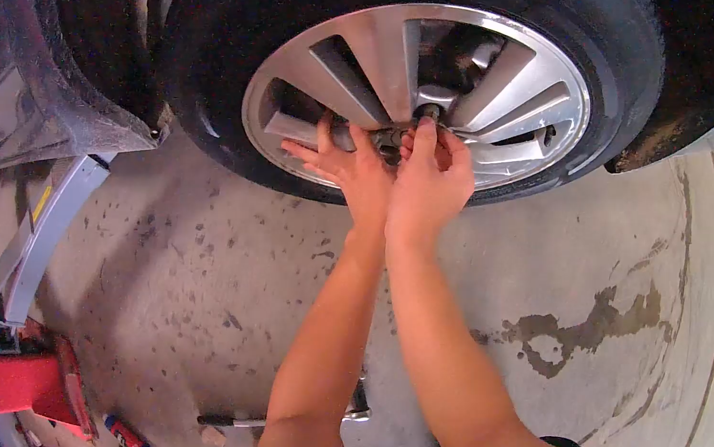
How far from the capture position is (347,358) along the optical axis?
0.298 m

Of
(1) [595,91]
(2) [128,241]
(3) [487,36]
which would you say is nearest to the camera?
(3) [487,36]

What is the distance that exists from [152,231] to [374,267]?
655 mm

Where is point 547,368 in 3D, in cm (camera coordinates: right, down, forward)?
(53.3, 42.4, 64.1)

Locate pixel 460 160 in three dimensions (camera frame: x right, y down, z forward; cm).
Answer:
(10.9, -6.6, 29.3)

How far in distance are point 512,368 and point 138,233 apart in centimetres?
107.4

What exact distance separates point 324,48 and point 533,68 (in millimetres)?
178

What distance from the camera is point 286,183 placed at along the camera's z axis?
505 millimetres

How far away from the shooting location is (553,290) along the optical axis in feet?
2.277

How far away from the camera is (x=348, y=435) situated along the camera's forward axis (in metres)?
0.570

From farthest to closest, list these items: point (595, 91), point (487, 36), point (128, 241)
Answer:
point (128, 241)
point (595, 91)
point (487, 36)

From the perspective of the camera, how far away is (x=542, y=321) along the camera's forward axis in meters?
0.670

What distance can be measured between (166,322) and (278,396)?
532 mm

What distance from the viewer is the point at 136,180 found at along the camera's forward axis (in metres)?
0.676

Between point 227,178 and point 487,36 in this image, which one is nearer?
point 487,36

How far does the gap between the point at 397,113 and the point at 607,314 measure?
3.229 ft

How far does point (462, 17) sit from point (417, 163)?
14.1 cm

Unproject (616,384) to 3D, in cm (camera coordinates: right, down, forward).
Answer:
(88.0, 58.1, 60.5)

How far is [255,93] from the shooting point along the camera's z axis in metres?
0.265

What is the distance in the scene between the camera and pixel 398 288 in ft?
0.925

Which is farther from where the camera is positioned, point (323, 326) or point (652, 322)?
point (652, 322)

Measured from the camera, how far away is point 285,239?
68.8 cm
